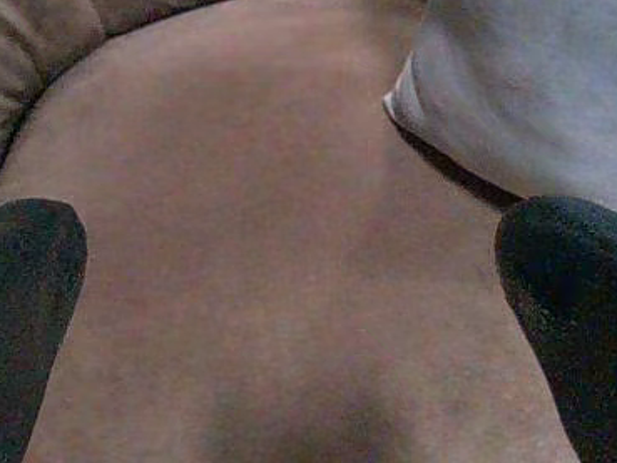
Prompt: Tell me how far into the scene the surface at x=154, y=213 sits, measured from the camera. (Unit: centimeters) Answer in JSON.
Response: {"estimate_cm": 52.8}

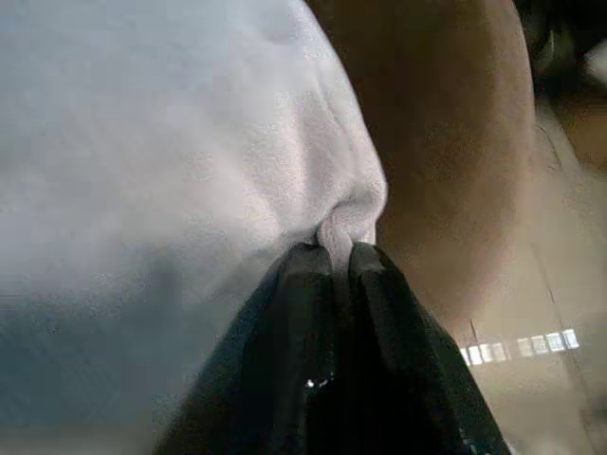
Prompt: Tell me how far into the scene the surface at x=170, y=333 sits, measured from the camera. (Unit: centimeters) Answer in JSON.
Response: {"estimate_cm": 7.4}

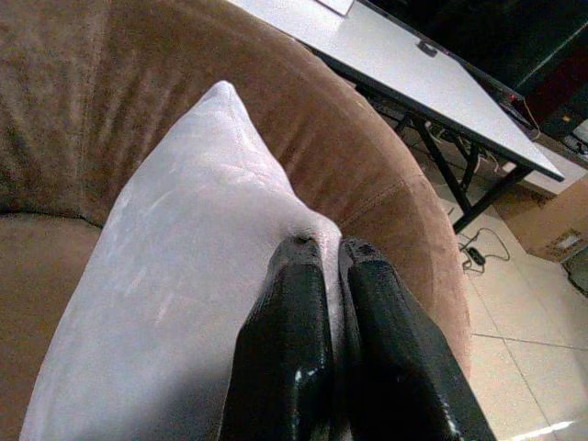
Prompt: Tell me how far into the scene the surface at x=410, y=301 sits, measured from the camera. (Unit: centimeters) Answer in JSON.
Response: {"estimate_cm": 6.8}

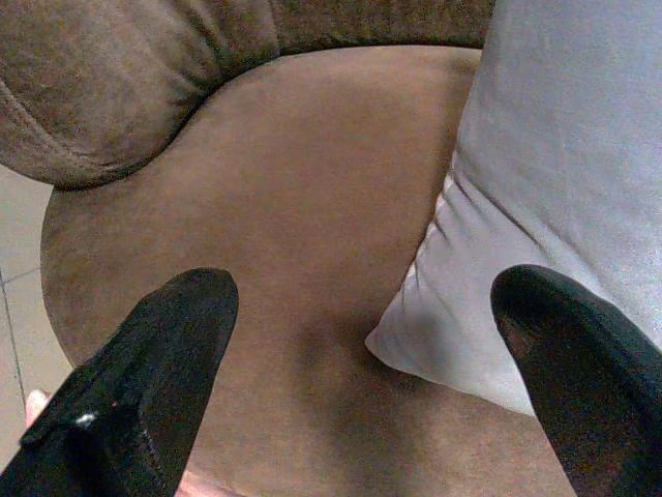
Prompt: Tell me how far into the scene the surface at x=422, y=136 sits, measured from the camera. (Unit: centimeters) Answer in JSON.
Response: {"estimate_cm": 44.9}

